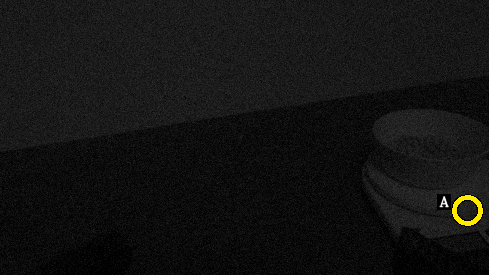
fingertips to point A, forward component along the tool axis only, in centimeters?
approx. 15.0cm
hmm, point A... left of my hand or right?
right
